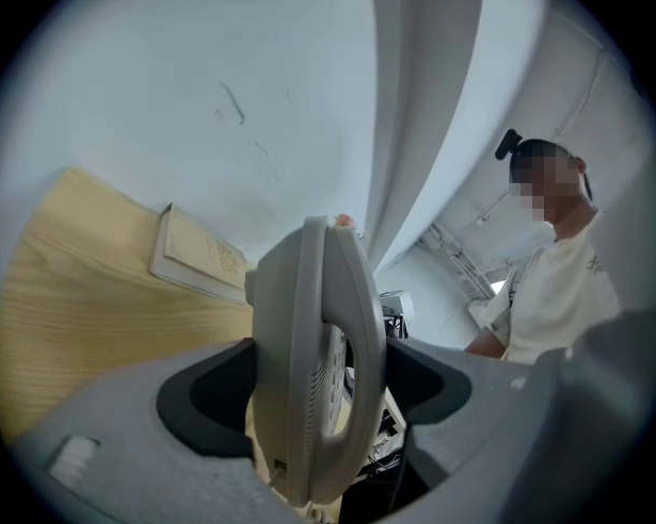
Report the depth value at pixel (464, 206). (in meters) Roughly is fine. about 1.85 m
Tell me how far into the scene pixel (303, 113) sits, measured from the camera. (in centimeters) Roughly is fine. about 27 cm
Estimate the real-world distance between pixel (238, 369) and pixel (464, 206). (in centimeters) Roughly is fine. about 282 cm
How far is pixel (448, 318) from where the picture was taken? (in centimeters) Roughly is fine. about 278 cm
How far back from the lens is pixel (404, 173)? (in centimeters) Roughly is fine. about 64 cm
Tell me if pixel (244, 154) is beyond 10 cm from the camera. yes
